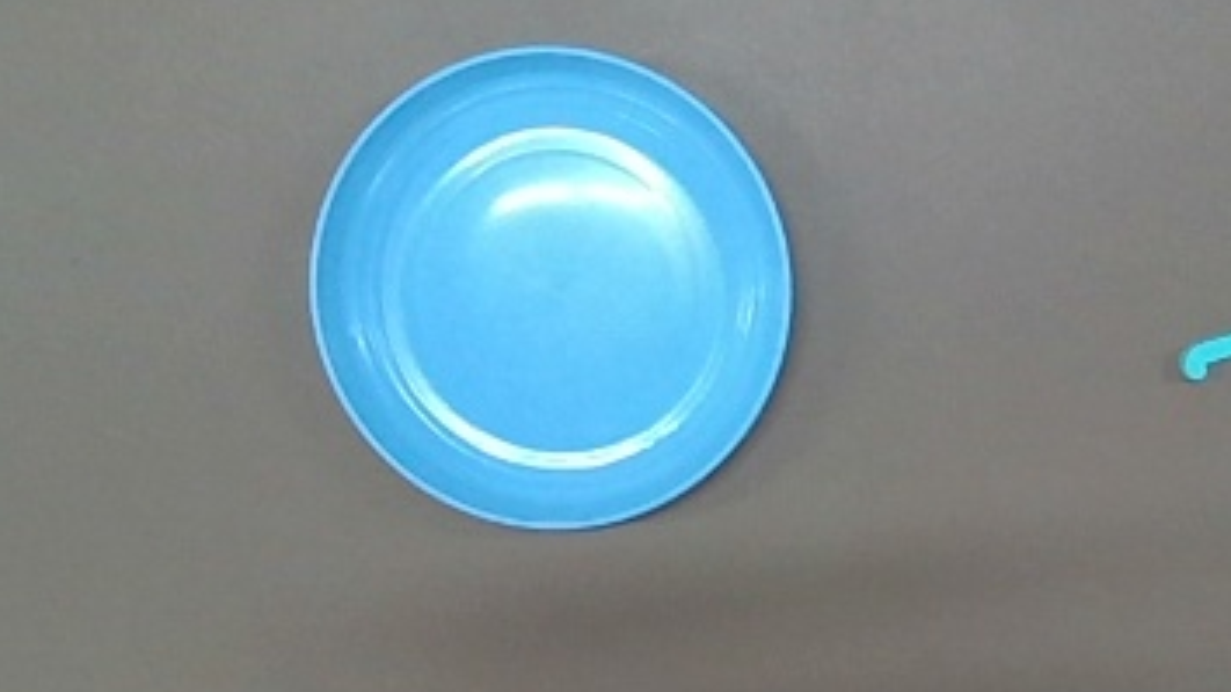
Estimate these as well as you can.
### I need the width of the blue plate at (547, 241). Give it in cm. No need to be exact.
I'd say 20 cm.

